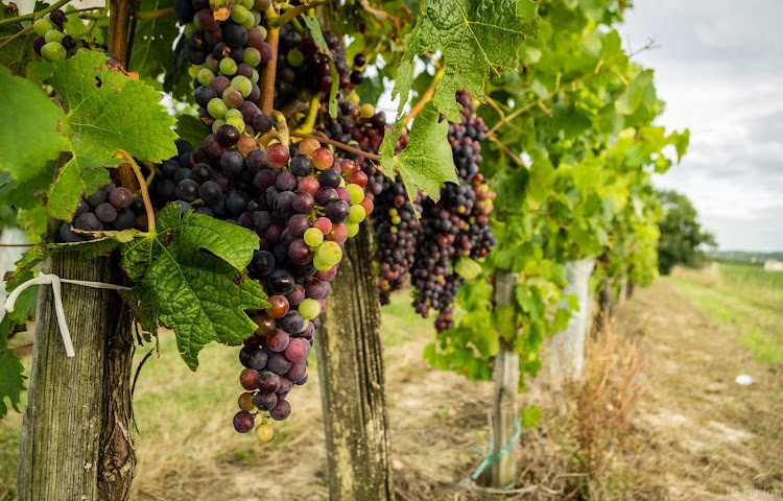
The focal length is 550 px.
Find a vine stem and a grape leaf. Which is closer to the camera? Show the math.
Vine stem: pixel (269, 66), depth ≈ 45.7 cm
Grape leaf: pixel (103, 126), depth ≈ 35.8 cm
Compare the depths: 35.8 < 45.7
Answer: grape leaf
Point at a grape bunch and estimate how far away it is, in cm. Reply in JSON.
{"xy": [288, 246], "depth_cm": 37.0}
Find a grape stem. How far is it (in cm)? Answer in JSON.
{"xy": [337, 145], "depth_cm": 43.3}
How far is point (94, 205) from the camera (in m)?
0.38
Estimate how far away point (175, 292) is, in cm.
36.7
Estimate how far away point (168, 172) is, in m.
0.42
